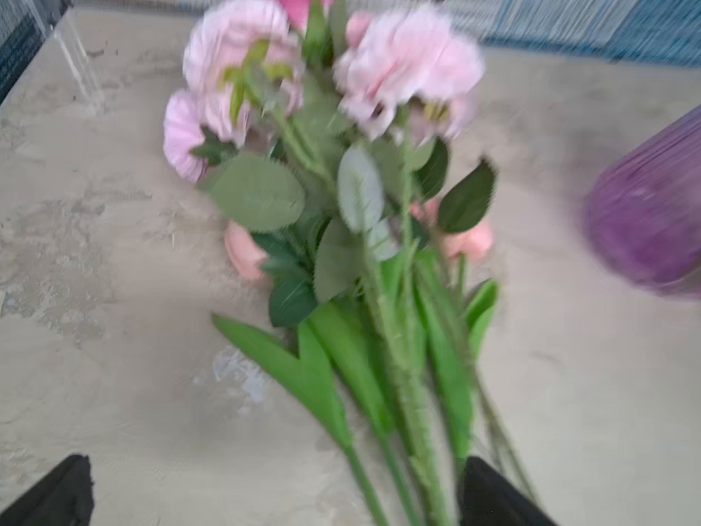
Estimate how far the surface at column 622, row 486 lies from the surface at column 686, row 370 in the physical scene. 9.3 cm.
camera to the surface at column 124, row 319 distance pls 21.6 cm.
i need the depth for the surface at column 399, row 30 20.1 cm.
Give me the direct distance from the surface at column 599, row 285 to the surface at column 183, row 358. 29.0 cm.
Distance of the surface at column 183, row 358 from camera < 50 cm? Yep.
